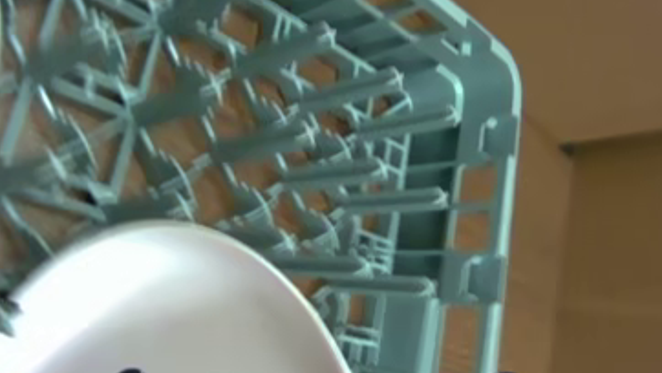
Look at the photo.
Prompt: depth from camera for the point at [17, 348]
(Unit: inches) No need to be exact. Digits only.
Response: 9

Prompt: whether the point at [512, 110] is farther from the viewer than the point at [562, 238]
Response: no

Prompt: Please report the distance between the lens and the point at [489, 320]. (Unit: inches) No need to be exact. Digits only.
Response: 14

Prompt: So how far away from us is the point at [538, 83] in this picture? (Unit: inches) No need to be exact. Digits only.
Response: 21

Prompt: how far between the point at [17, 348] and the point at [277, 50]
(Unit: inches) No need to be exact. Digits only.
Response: 8

